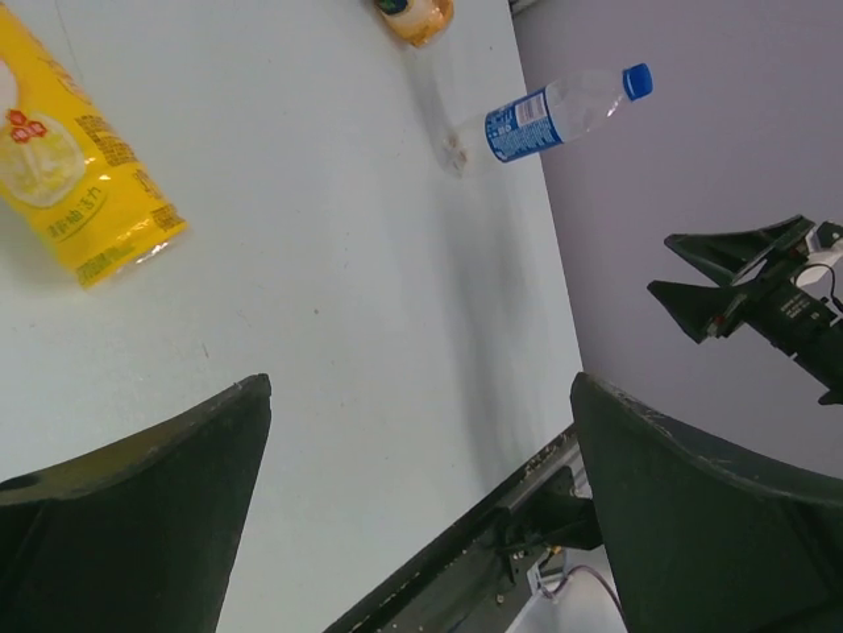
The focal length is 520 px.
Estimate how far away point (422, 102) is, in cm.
60.2
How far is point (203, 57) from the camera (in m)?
0.389
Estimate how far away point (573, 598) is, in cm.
72.0
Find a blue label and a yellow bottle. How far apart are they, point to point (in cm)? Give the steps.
Blue label: at (519, 128), depth: about 56.0 cm
Yellow bottle: at (416, 20), depth: about 54.5 cm
Difference across the image: about 15.7 cm
Depth difference = 56.0 - 54.5 = 1.5 cm
Straight-line distance = sqrt(difference across the image^2 + depth difference^2) = sqrt(15.7^2 + 1.5^2) = 15.8 cm
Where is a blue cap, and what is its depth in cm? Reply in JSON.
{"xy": [636, 78], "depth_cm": 48.5}
